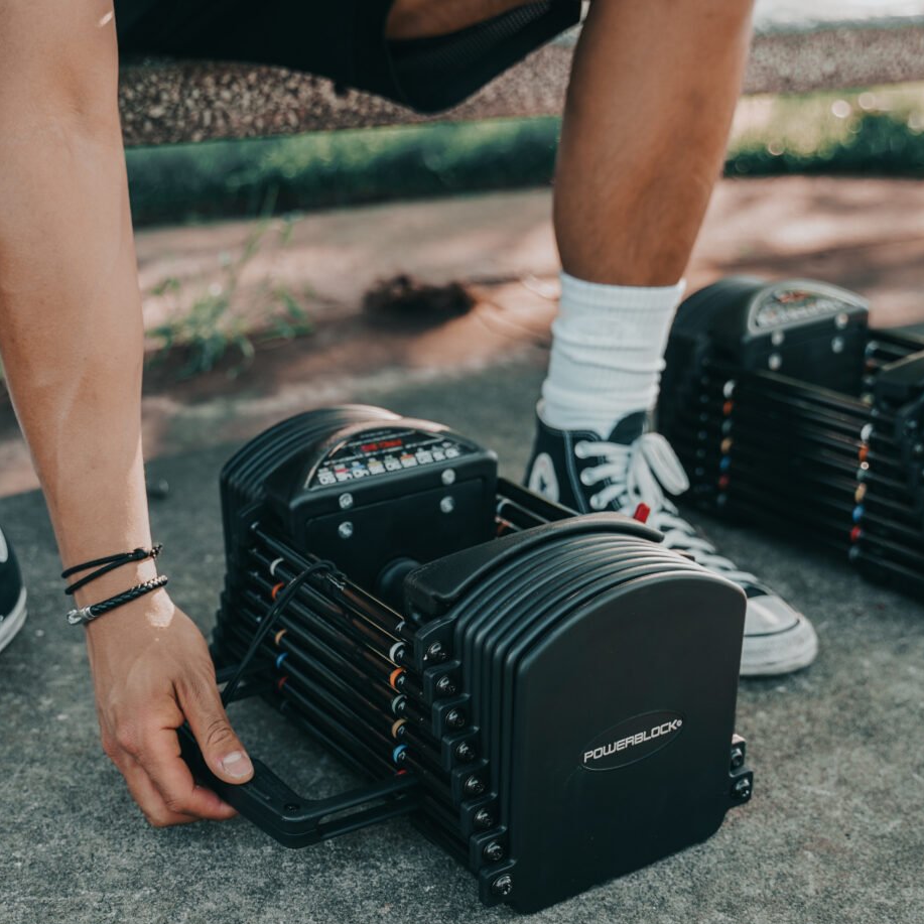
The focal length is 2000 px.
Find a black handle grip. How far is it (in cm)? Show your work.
Position in the image: (300, 810)
Opposite edges: (198, 780), (412, 810)
Size in the image = √((412 − 198)² + (810 − 780)²) = 216 px
True size ≈ 11.5 cm
Depth = focal length × true size ÷ size in the image = 2000 × 11.5 ÷ 216 = 106.5 cm
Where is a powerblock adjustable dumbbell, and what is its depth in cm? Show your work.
Position in the image: (473, 656)
Opposite edges: (223, 502), (727, 810)
Size in the image = √((727 − 223)² + (810 − 502)²) = 591 px
True size ≈ 31.5 cm
Depth = focal length × true size ÷ size in the image = 2000 × 31.5 ÷ 591 = 106.6 cm
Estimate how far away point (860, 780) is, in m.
1.17
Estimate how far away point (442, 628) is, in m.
1.02
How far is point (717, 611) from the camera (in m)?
1.06
